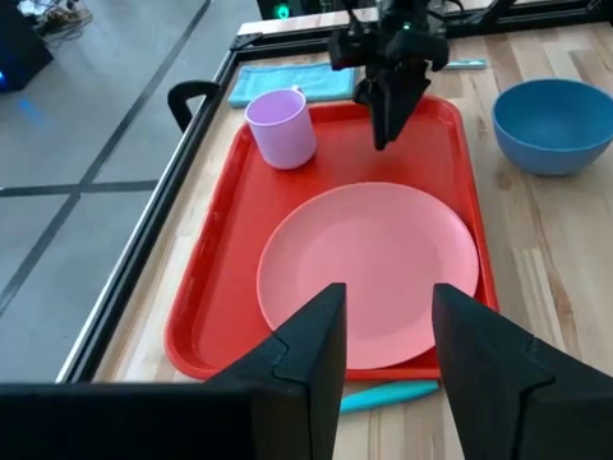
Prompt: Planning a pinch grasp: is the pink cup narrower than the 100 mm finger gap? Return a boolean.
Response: True

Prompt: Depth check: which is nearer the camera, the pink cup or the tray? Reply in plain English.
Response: Looks like the tray.

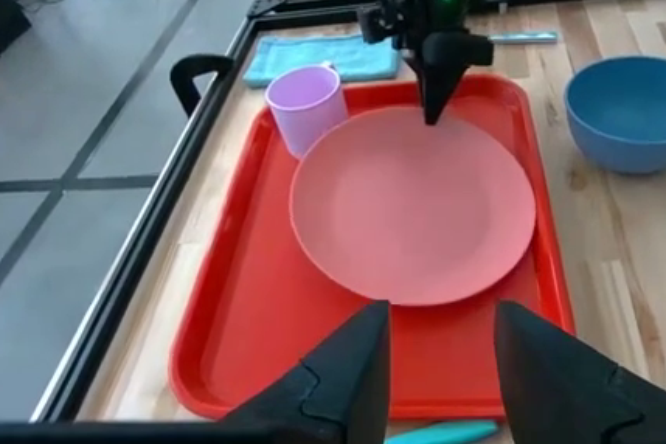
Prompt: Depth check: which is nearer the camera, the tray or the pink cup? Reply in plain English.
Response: Looks like the tray.

